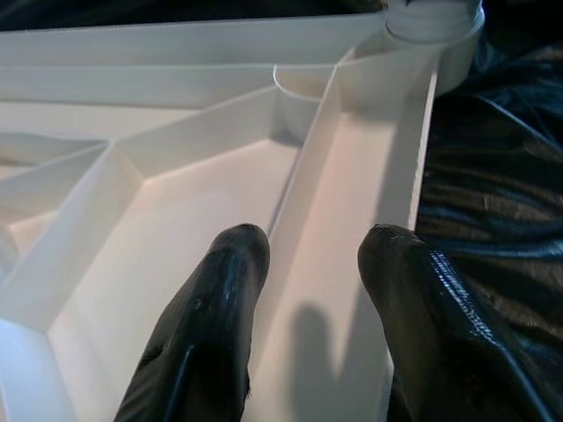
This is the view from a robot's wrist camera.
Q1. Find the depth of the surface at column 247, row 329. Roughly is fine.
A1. ~7 cm.

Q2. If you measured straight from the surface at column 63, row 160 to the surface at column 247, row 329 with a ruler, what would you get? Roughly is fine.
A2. ~21 cm.

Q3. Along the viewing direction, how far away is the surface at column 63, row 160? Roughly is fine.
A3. ~23 cm.

